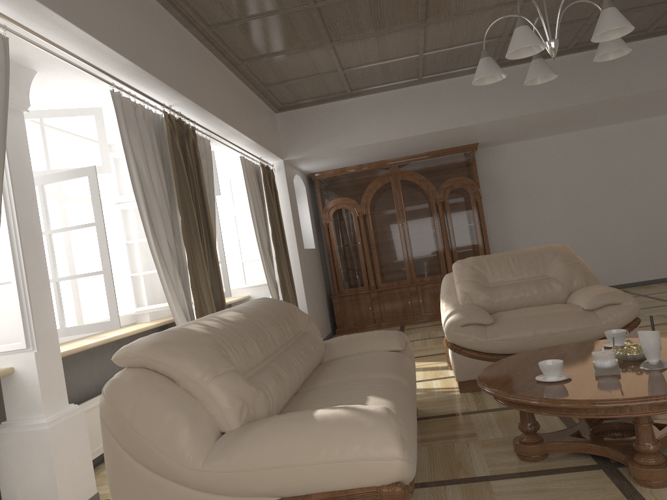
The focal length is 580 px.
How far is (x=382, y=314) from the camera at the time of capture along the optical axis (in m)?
8.01

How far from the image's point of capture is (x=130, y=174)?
10.9ft

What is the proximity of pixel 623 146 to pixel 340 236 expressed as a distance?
4172 millimetres

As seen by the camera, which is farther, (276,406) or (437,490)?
(437,490)

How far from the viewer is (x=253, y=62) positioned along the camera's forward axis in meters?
5.13

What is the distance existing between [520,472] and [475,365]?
1.47m

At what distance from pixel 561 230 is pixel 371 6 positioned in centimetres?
513

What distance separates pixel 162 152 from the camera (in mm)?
3816

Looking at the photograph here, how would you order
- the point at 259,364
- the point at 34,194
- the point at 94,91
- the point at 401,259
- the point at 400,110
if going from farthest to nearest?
the point at 401,259
the point at 400,110
the point at 94,91
the point at 34,194
the point at 259,364

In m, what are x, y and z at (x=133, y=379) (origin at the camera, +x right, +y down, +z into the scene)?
(-0.69, 0.45, 2.00)

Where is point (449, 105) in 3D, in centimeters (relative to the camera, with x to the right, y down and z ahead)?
(130, -162, 649)

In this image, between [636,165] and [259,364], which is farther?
[636,165]

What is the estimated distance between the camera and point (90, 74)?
3016 mm

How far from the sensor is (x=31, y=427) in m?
2.75

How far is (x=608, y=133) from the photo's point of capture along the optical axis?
814 cm

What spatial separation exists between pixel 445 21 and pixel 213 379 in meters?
3.98

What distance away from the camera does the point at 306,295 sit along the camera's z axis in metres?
6.80

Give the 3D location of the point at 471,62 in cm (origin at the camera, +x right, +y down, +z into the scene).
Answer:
(148, -200, 618)

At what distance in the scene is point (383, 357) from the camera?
3.25 m

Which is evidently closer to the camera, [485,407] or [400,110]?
[485,407]

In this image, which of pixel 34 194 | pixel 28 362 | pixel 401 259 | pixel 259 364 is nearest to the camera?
pixel 259 364

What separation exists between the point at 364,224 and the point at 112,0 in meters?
5.36

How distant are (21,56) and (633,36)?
587cm
